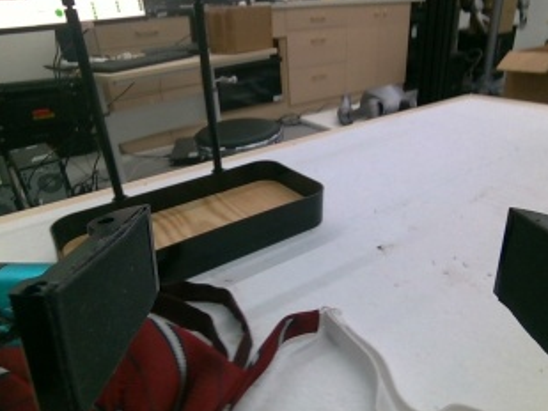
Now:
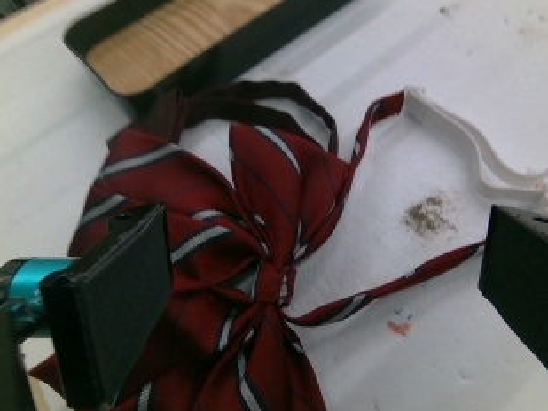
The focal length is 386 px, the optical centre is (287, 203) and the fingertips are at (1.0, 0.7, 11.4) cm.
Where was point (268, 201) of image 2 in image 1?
[139, 398]
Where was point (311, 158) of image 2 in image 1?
[205, 362]
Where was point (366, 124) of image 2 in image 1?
[275, 337]
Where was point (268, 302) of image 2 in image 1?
out of view
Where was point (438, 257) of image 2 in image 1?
out of view
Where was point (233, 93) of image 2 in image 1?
[173, 291]
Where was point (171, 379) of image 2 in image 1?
out of view
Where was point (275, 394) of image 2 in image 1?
out of view
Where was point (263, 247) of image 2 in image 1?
out of view
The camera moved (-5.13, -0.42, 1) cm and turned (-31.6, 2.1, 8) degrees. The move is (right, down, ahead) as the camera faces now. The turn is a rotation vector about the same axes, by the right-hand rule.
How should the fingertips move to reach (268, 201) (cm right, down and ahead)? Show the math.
In image 1: (139, 398)
Lens distortion: small
Without the rotation = (139, 398) rotated by (31.6, -2.1, -8) degrees = (152, 189)
Parallax in x = 152 − 268 = -116 px
Pixels from centre = 152 − 287 = -135 px
Depth = (focal length × move right − pixels from centre × move ahead) ÷ parallax = (386 × (-5.13) − (-135) × 1) ÷ (-116) = (-1980.18 − (-135)) ÷ (-116) = -1845.18 ÷ (-116) = 15.9 cm
Right of the camera = (x − centre x) × depth ÷ focal length = (268 − 287) × 15.9 ÷ 386 = -0.8 cm
Down from the camera = (y − centre y) × depth ÷ focal length = (201 − 203) × 15.9 ÷ 386 = -0.1 cm
From the fingertips = (right, down, depth) − fingertips = (-0.8, -0.1, 15.9) − (1.0, 0.7, 11.4) = (-1.8, -0.8, 4.5) cm
Would closing now pinch that exact spot? no
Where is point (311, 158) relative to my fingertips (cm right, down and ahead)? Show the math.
In image 1: (205, 362)
Lens distortion: small
Without the rotation = (205, 362) rotated by (31.6, -2.1, -8) degrees = (203, 152)
Parallax in x = 203 − 311 = -108 px
Pixels from centre = 203 − 287 = -84 px
Depth = (focal length × move right − pixels from centre × move ahead) ÷ parallax = (386 × (-5.13) − (-84) × 1) ÷ (-108) = (-1980.18 − (-84)) ÷ (-108) = -1896.18 ÷ (-108) = 17.6 cm
Right of the camera = (x − centre x) × depth ÷ focal length = (311 − 287) × 17.6 ÷ 386 = 1.1 cm
Down from the camera = (y − centre y) × depth ÷ focal length = (158 − 203) × 17.6 ÷ 386 = -2.1 cm
From the fingertips = (right, down, depth) − fingertips = (1.1, -2.1, 17.6) − (1.0, 0.7, 11.4) = (0.1, -2.8, 6.2) cm
Would closing now pinch that exact spot? no
